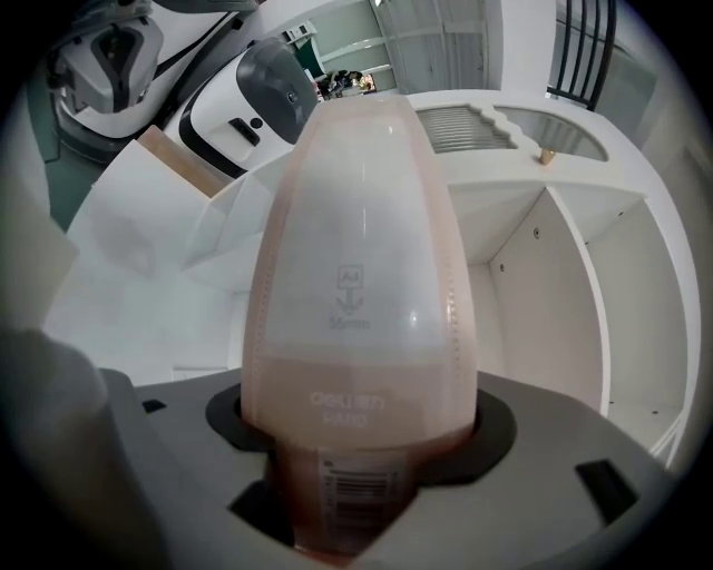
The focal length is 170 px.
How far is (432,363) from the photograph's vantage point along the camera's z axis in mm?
69

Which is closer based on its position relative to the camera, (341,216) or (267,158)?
(341,216)

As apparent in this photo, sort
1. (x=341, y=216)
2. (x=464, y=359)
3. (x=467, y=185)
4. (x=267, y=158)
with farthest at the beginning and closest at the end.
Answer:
(x=267, y=158), (x=467, y=185), (x=341, y=216), (x=464, y=359)

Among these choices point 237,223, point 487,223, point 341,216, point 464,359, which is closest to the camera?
point 464,359

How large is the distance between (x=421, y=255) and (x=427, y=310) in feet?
0.091

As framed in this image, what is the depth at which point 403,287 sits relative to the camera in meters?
0.079

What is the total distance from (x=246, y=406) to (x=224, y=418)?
14mm

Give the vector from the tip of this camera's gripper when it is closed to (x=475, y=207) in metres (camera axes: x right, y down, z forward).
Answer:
(0.151, -0.146, 0.067)

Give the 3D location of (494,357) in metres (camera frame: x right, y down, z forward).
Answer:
(0.270, 0.149, 0.265)

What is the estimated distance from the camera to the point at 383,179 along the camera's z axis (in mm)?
95

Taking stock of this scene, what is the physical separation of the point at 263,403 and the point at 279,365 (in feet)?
0.071

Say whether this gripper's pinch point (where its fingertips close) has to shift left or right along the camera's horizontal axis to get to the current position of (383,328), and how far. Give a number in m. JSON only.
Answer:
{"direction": "right", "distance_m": 0.018}

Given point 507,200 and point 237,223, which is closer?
point 507,200

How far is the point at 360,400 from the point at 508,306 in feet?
1.095

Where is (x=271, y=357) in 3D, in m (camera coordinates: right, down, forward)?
(-0.041, 0.036, 0.071)

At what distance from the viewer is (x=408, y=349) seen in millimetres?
71

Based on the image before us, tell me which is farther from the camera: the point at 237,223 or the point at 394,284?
the point at 237,223

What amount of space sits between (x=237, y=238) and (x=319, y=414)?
1.384ft

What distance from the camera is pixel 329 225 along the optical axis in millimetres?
89

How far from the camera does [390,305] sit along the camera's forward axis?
77mm

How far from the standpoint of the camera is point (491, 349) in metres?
0.272

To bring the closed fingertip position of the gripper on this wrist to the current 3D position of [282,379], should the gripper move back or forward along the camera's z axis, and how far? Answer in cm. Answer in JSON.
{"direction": "back", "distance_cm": 3.8}

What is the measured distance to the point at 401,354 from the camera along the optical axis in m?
0.071

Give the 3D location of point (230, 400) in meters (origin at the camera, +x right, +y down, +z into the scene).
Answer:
(-0.063, 0.058, 0.061)

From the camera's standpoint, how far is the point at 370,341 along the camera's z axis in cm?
7.3

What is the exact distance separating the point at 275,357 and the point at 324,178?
4.20 inches

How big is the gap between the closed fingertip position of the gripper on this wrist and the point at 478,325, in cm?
31.6
